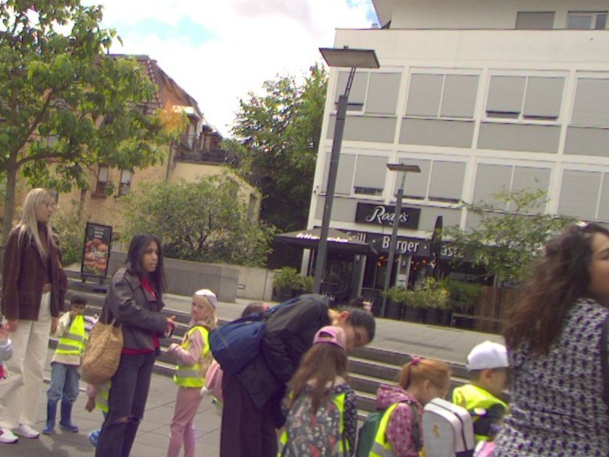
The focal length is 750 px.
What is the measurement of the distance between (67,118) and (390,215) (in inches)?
769

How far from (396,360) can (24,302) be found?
17.7 feet

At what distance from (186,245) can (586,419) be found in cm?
2696

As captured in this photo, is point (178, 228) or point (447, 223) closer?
point (178, 228)

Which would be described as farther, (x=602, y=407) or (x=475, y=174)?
(x=475, y=174)

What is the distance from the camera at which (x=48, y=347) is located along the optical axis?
5.45 meters

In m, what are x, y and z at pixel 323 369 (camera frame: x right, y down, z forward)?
(0.08, 0.62, 3.48)

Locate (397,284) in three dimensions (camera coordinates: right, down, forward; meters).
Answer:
(3.65, 2.25, 31.89)

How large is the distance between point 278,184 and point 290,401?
4090 centimetres

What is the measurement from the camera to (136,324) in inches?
175

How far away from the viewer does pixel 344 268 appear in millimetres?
32151

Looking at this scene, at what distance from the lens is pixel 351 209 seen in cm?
3227

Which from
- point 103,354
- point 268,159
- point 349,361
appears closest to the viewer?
point 349,361

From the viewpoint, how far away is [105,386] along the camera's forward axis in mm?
4606

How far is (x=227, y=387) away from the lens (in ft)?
12.5

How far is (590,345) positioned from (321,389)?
1388mm

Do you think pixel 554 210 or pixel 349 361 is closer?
pixel 349 361

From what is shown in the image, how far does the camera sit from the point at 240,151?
1680 inches

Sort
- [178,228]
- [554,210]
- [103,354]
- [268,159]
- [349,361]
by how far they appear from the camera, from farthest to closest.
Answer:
[268,159], [554,210], [178,228], [103,354], [349,361]

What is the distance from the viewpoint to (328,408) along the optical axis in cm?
344

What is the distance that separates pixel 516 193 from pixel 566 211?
16.1 feet

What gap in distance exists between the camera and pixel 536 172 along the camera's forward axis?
102 ft

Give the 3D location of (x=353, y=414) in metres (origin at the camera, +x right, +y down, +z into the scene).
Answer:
(0.22, 0.83, 3.52)
